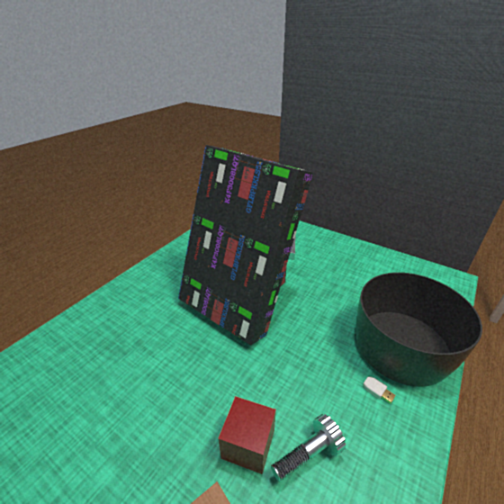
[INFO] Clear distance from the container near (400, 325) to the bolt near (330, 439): 4.1 in
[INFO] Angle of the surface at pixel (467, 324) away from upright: 3°
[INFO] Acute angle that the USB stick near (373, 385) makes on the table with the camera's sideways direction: 43°
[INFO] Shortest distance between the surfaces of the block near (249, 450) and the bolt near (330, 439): 0.3 in
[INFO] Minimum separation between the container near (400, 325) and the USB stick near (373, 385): 0.6 in
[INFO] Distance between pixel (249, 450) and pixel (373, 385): 6.9 in
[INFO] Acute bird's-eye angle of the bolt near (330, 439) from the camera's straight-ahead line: 59°
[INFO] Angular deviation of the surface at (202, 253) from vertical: 22°
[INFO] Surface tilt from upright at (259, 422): 90°
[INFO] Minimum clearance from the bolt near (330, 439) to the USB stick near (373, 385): 3.0 in
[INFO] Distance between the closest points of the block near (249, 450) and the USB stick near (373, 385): 4.9 in
